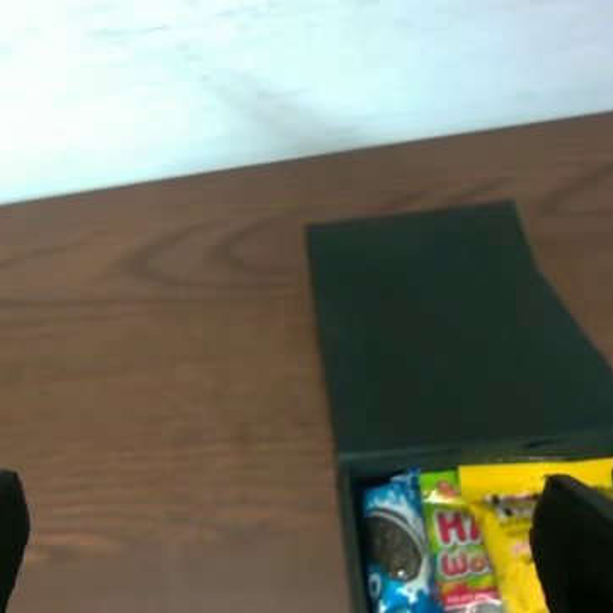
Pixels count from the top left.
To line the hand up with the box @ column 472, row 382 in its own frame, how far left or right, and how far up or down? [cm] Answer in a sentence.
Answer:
The sideways and vertical offset from the gripper's axis to the box @ column 472, row 382 is 14.0cm right and 14.7cm down.
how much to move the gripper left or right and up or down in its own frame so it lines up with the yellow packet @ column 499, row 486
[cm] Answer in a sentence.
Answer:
The sideways and vertical offset from the gripper's axis to the yellow packet @ column 499, row 486 is 15.2cm right and 19.9cm down.
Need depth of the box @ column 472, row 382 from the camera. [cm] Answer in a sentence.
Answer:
Along the camera's viewing axis, the box @ column 472, row 382 is 39.0cm out.
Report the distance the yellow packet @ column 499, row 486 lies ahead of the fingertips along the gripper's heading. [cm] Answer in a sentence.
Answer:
The axial distance from the jaws to the yellow packet @ column 499, row 486 is 21.0cm.
